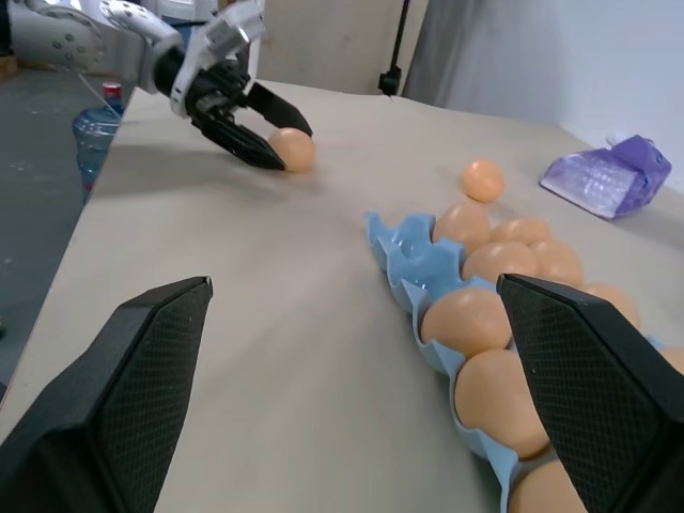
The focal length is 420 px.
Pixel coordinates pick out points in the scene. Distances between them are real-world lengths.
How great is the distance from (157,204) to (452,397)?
0.805ft

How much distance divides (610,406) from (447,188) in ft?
1.364

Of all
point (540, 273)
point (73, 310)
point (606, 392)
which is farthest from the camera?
point (540, 273)

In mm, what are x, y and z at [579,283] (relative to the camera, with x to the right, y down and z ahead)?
(158, 19, 273)

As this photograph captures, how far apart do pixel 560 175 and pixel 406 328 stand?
38.4 centimetres

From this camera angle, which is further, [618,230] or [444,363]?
[618,230]

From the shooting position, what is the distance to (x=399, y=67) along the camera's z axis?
3.573 feet

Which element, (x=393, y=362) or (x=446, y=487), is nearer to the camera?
(x=446, y=487)

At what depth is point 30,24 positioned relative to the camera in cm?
30.7

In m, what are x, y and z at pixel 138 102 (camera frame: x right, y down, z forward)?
(-0.223, -0.172, 0.475)

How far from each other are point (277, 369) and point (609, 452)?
0.166 metres

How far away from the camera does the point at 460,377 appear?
0.194 m

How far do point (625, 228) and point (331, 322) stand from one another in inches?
16.42

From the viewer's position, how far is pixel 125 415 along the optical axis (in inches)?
2.39

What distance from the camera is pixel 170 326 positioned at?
0.078m

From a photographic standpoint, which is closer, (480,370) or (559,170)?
(480,370)

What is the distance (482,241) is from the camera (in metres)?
0.298

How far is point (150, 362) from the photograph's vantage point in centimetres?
6.9

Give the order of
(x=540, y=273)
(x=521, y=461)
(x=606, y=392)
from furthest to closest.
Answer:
(x=540, y=273)
(x=521, y=461)
(x=606, y=392)

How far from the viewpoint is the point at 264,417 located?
0.618 ft

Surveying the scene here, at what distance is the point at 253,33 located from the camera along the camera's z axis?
0.318 metres

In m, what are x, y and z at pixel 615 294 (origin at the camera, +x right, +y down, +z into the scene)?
(0.163, 0.023, 0.244)
